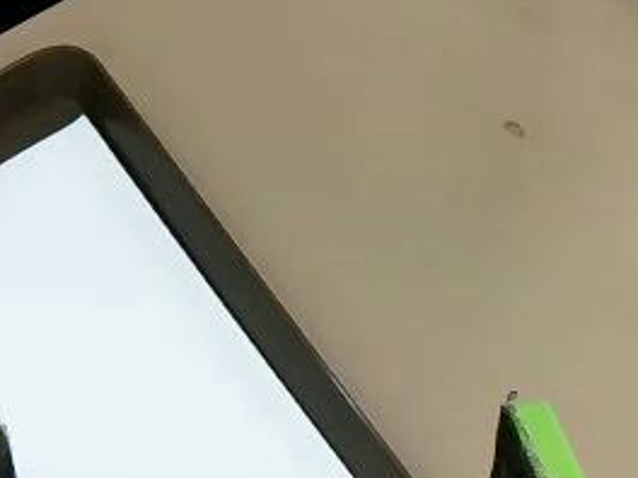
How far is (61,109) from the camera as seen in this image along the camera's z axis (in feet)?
1.641

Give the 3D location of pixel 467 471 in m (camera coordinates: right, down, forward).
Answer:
(0.087, 0.134, 0.489)

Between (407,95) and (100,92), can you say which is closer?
(100,92)

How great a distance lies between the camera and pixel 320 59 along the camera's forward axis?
1.826 feet

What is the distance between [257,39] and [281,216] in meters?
0.122

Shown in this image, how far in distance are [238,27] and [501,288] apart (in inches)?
9.28

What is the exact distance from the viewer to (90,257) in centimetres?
47.9

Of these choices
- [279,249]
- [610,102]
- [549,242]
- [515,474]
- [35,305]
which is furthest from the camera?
[610,102]

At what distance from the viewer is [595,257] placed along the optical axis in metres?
0.554

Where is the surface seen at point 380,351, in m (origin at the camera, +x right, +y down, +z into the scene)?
(0.036, 0.065, 0.502)

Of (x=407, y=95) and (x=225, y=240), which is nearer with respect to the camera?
(x=225, y=240)

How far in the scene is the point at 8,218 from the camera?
1.556ft

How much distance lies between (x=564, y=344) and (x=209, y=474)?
0.230 metres

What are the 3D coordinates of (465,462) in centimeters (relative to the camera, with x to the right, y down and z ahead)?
(8.6, 12.9, 49.1)

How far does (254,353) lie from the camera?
48.1 centimetres

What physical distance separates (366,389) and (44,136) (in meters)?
0.239

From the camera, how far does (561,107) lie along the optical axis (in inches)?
23.10

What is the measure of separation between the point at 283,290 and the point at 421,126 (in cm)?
14.4

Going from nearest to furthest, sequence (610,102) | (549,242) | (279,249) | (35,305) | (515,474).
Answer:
1. (515,474)
2. (35,305)
3. (279,249)
4. (549,242)
5. (610,102)

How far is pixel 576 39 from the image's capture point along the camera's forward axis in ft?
2.004

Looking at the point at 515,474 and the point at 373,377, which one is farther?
the point at 373,377

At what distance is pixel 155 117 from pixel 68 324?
139 mm

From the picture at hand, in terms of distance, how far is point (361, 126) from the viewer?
54.7cm
